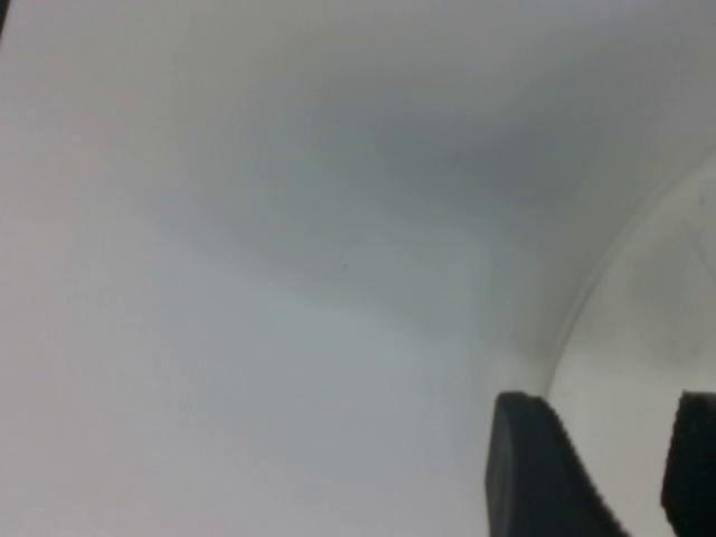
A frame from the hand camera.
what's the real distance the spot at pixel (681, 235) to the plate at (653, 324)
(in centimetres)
~2.2 centimetres.
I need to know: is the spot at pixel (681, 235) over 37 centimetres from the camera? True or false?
False.
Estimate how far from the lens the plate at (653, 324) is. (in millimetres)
~160 millimetres.
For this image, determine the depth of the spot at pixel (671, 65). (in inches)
~6.3 inches.
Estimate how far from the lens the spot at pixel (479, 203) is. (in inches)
~6.2 inches.
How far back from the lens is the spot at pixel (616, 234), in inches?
~6.3 inches.
